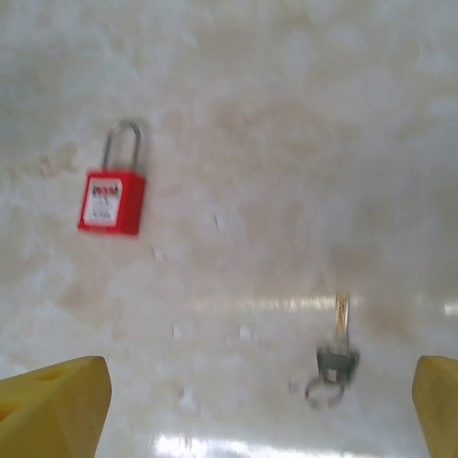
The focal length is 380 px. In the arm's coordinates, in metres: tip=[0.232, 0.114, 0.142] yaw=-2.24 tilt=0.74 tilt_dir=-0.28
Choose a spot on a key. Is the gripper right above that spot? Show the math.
Key: pixel (338, 351)
Spot straight below the gripper: (336, 341)
Gap right in the image ≈ 0.001 m
Gap up in the image ≈ -0.006 m
Image right, in the arm's axes = (cos(yaw), sin(yaw)) = (cos(-2.24), sin(-2.24)) = (-0.620, -0.784)
Image up, in the arm's axes = (-sin(yaw), cos(yaw)) = (0.784, -0.620)
Move = gap right × image right + gap up × image up = 0.001 × (-0.620, -0.784) + (-0.006) × (0.784, -0.620) = (-0.005, 0.003) m
Goal = tip + move = (0.232, 0.114) + (-0.005, 0.003) = (0.227, 0.117) m
Distance to move = √((-0.005)² + 0.003²) = 0.006 m
Lined up (within 0.02 m)? 0.006 < 0.02, so yes
